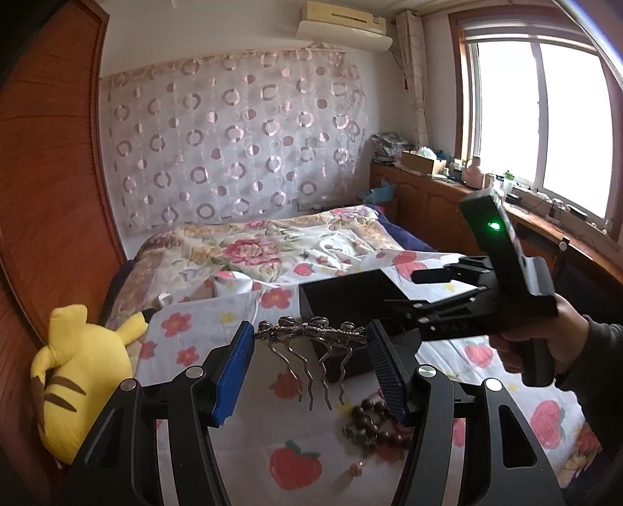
How far is pixel 211,114 from me, looking through this camera?
=> about 1.51 metres
Measure pixel 211,114 to pixel 128,170, straight line.
=> about 0.84 metres
how far away is pixel 205,343 from the camera in this shot
=> about 0.30 metres
distance from camera to pixel 210,161?
=> about 1.71 metres
What is the distance between the camera and pixel 171,186?
=> about 1.68 metres
